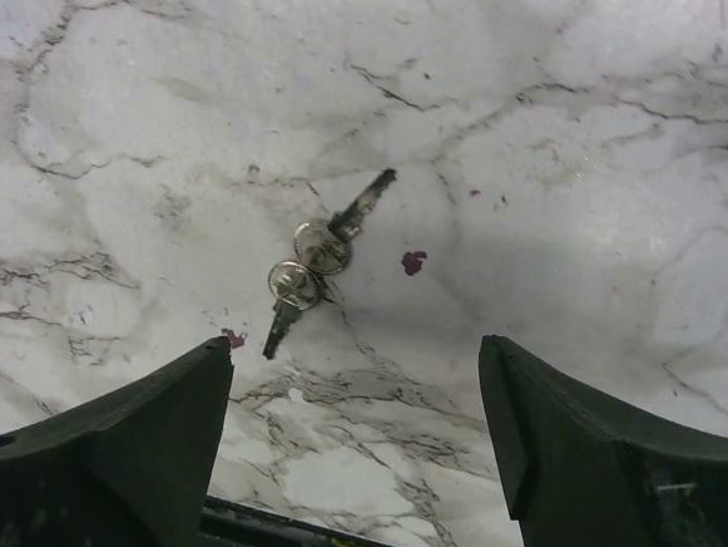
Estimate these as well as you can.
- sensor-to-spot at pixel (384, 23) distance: 13.7 centimetres
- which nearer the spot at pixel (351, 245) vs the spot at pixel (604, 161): the spot at pixel (604, 161)
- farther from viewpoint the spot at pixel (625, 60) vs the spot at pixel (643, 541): the spot at pixel (625, 60)
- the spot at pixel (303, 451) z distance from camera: 20.8 centimetres
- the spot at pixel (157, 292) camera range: 19.2 centimetres
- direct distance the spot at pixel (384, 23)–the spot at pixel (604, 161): 7.3 centimetres
